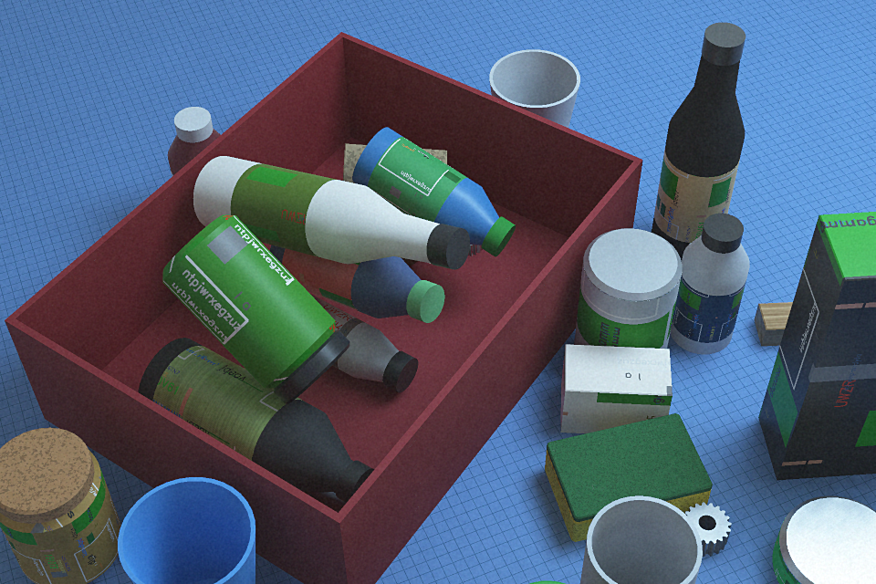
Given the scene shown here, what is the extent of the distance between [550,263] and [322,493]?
9.39 inches

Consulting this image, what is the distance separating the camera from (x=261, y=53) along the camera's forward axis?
4.293 ft

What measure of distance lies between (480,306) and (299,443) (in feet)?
0.787

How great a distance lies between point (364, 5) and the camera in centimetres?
136.0

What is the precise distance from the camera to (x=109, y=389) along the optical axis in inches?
34.92

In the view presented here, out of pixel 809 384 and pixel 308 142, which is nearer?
pixel 809 384

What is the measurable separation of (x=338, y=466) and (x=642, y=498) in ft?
0.709

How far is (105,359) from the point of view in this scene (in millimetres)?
1035

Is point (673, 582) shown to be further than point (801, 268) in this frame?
No

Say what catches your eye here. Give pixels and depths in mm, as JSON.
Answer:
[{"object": "gear", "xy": [713, 526], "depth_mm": 928}, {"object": "box", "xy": [613, 386], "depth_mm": 956}]

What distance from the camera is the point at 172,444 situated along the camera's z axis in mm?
885

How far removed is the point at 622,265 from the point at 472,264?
18.3 cm

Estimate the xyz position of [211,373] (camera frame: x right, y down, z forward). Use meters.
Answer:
(-0.165, 0.060, 0.939)

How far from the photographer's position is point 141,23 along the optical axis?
1344 millimetres

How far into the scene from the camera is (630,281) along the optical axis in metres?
0.950

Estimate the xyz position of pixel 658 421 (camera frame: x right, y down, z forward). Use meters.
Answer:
(0.164, 0.096, 0.960)

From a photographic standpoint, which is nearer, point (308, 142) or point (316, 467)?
point (316, 467)

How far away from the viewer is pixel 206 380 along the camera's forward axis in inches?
36.78
